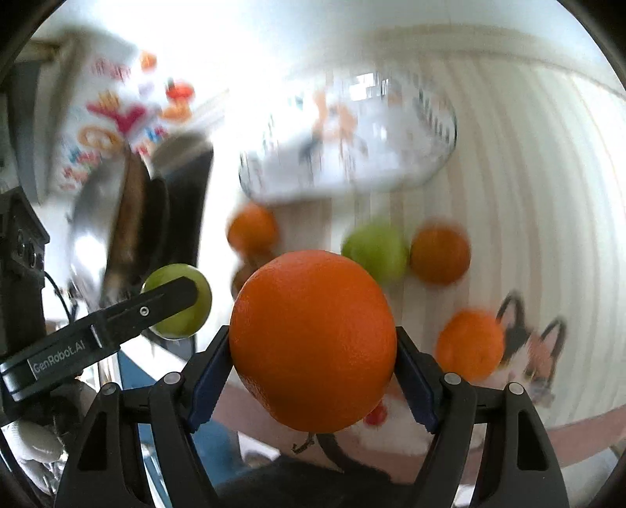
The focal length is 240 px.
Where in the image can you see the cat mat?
(527, 351)

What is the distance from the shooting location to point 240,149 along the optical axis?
360mm

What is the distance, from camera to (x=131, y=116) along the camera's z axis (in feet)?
1.047

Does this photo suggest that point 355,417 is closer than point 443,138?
Yes

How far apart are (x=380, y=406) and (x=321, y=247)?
18.4 cm

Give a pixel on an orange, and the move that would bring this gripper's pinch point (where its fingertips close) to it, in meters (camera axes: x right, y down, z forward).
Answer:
(469,344), offset (0.119, 0.024, 0.020)

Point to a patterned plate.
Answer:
(352, 149)

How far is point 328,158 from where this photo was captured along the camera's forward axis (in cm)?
26.9

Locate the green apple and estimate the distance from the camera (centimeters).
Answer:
(203,303), 15.2 centimeters

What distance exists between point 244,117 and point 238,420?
51.6cm

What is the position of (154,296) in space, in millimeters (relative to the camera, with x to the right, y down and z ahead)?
(-83, 17, 107)

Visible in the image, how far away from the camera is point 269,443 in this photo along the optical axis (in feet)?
0.899

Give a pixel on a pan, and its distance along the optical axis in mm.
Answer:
(117, 219), 248 mm

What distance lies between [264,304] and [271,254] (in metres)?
0.207

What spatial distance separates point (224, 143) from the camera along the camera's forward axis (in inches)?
15.18

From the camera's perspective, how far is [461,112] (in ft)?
0.653

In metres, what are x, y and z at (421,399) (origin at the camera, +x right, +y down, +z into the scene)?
(0.037, 0.045, 0.067)

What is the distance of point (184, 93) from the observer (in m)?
0.304

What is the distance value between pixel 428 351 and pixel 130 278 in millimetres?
429

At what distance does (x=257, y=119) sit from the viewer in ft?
1.152

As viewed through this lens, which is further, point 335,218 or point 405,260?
point 335,218

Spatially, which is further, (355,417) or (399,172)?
(399,172)
